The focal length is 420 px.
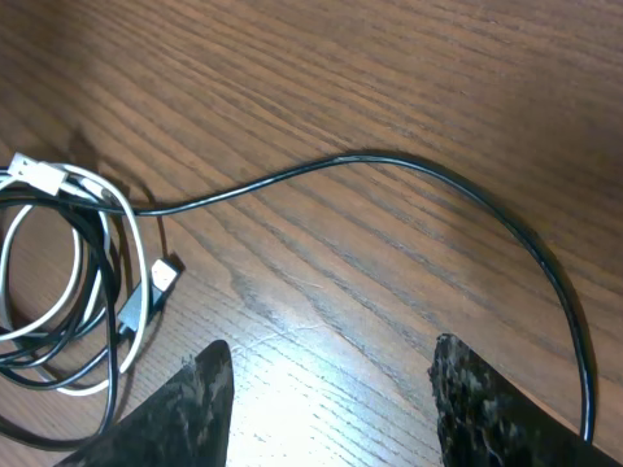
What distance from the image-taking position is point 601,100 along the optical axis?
163 millimetres

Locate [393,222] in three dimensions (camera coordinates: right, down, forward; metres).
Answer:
(0.037, -0.005, 0.188)

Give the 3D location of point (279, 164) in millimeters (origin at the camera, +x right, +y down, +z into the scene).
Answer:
(-15, -34, 207)

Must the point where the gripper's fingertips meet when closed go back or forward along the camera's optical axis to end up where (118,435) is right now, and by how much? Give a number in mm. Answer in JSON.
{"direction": "back", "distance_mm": 35}

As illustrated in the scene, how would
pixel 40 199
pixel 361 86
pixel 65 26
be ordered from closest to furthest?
pixel 361 86 → pixel 40 199 → pixel 65 26

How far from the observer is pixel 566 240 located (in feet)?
0.541

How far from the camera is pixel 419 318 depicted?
182 millimetres

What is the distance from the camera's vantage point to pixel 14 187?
0.243 m

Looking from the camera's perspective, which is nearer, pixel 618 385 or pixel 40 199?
pixel 618 385

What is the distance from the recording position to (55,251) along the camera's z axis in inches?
9.82

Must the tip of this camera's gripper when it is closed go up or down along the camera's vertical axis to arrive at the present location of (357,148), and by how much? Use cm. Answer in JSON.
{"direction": "up", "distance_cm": 7.4}

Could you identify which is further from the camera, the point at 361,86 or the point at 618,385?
the point at 361,86

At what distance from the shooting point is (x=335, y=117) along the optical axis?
0.199m

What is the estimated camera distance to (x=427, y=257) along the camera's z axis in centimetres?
18.2

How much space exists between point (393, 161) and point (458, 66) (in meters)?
0.050

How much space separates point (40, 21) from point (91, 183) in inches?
4.67

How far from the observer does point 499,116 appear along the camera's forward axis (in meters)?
0.175

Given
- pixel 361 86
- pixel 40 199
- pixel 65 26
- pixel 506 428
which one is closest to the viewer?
pixel 506 428

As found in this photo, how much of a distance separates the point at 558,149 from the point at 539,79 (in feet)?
0.101

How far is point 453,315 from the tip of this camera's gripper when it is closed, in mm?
101

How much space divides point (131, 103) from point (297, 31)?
4.01 inches

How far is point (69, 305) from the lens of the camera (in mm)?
244

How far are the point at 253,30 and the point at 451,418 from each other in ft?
0.653

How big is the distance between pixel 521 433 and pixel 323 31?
19.2 cm

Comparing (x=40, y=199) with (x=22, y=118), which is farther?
(x=22, y=118)

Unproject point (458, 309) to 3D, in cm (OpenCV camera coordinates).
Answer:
(6.3, 3.2, 17.7)

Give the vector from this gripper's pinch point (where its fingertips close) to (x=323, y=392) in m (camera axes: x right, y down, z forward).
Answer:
(0.003, 0.039, 0.099)
